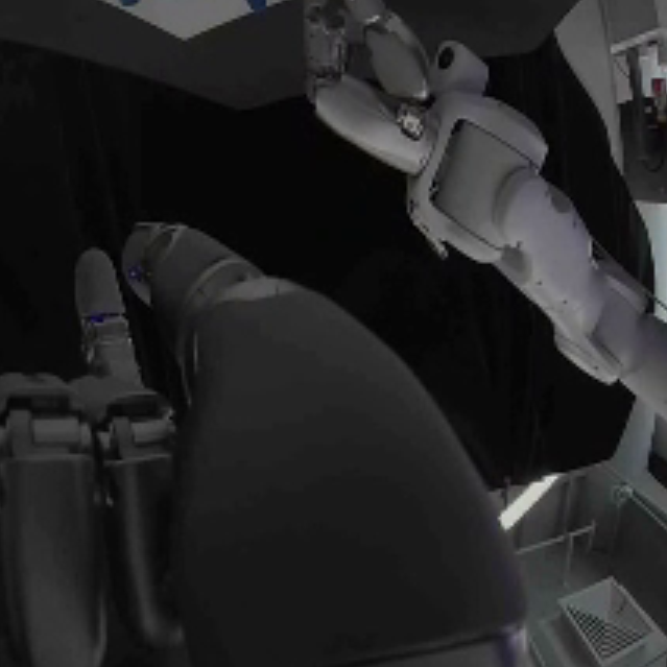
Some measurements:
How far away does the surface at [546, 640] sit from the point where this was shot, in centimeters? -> 249.5 centimeters, roughly.
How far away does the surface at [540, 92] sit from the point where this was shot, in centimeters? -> 140.2 centimeters, roughly.
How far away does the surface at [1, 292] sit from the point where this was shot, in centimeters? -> 57.7 centimeters, roughly.
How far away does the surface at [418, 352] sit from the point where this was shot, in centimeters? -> 123.4 centimeters, roughly.
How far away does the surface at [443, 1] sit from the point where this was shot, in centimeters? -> 46.6 centimeters, roughly.
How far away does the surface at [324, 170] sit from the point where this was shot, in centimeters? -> 109.2 centimeters, roughly.
